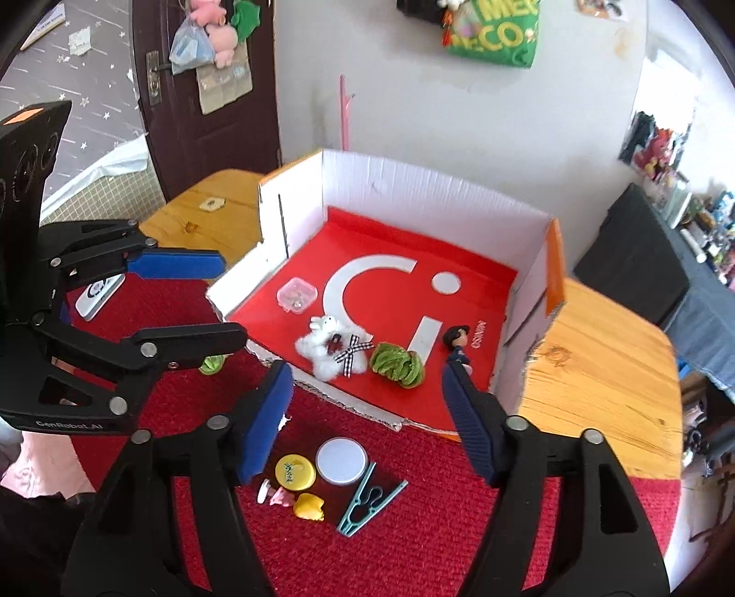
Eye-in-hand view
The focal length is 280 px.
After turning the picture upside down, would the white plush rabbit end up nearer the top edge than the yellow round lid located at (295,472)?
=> no
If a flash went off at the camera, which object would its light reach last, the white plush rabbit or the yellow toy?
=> the white plush rabbit
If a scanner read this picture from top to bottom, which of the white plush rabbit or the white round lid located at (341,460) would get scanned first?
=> the white plush rabbit
